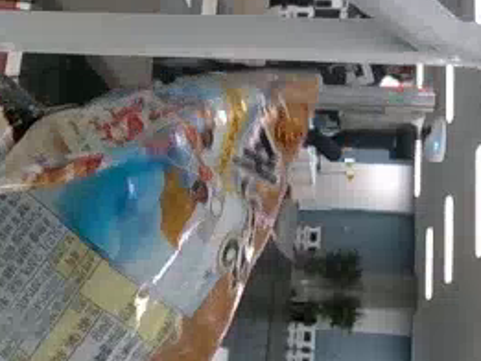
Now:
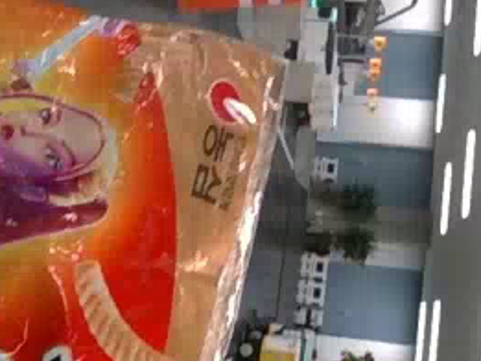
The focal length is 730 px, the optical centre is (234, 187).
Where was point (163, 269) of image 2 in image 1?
out of view
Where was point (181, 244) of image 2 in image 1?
out of view
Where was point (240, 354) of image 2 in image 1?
out of view
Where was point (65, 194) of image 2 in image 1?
out of view
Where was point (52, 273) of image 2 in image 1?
out of view
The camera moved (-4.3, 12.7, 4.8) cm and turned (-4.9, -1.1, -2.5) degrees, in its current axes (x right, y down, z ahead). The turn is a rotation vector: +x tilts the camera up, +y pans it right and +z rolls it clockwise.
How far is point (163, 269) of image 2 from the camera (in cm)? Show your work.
Match in image 1: out of view, so can't triangulate
Depth ≈ 21.1 cm
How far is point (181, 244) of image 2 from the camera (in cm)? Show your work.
Match in image 1: out of view, so can't triangulate
Depth ≈ 21.4 cm
